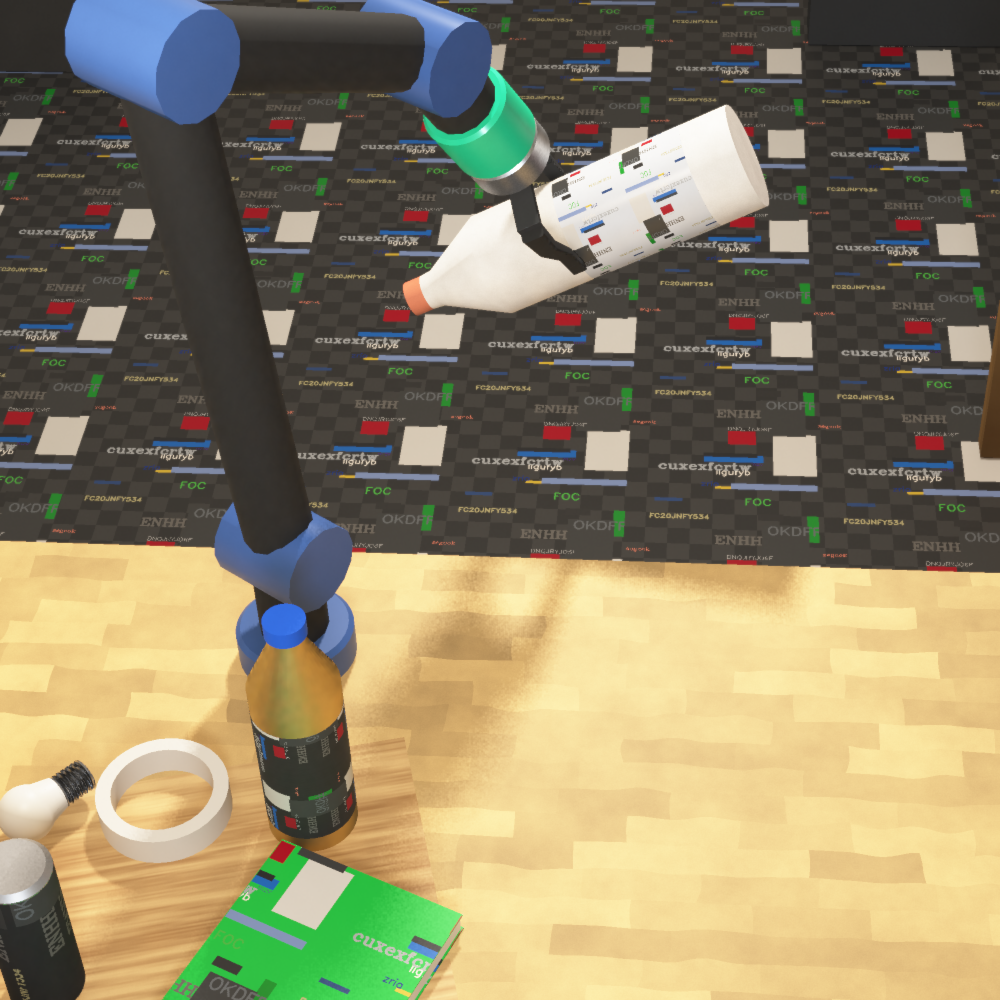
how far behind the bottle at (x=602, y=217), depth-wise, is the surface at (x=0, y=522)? 4ft
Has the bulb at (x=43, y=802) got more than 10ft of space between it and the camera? no
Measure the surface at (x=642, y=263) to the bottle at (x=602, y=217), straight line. 5ft
